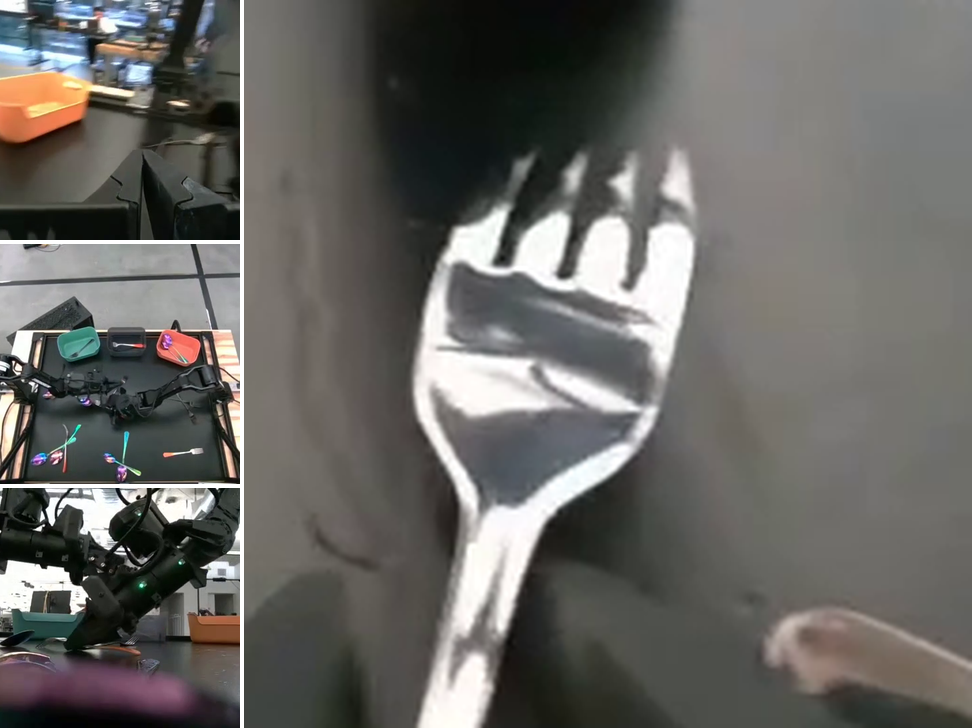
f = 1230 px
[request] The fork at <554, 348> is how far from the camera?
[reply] 101 mm
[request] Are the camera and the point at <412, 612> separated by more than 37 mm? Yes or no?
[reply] yes
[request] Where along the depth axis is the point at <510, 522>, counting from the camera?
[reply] 92 mm
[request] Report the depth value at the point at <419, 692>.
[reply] 87 mm
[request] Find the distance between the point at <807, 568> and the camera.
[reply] 97 mm
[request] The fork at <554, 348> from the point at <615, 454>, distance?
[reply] 10 mm
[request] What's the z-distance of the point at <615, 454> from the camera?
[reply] 97 mm
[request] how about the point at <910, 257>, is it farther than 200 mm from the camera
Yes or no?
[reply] no
